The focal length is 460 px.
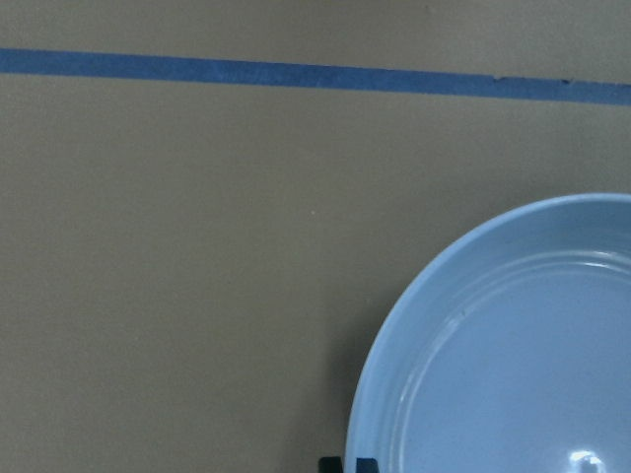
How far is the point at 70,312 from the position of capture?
164 millimetres

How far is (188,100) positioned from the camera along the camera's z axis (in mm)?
177

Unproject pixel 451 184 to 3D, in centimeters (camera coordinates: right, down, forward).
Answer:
(5.4, -2.2, 18.4)

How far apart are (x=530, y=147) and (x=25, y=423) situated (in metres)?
0.218

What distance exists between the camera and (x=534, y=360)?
17.6 centimetres

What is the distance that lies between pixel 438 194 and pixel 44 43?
0.534 feet

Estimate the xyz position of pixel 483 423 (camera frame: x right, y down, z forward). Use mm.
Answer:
(63, 69, 171)

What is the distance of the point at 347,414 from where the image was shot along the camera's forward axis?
0.170 metres

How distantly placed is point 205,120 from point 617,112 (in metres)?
0.174

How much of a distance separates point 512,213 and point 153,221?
13.3 centimetres

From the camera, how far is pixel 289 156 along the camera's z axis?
0.179 metres

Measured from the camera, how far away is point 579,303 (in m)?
0.179

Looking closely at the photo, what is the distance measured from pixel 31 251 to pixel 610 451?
0.747ft

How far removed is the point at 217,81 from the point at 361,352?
0.118 metres

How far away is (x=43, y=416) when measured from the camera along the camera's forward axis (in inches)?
6.25

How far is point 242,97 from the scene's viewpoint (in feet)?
0.589

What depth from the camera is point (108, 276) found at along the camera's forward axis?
167 mm

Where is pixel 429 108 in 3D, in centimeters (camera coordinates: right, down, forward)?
(4.6, -5.3, 18.7)

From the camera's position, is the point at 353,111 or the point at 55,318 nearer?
the point at 55,318
